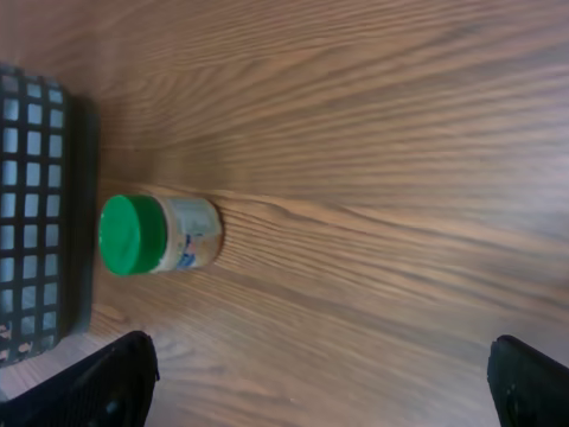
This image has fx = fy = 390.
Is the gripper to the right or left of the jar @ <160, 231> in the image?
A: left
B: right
B
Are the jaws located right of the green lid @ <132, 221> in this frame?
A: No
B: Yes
B
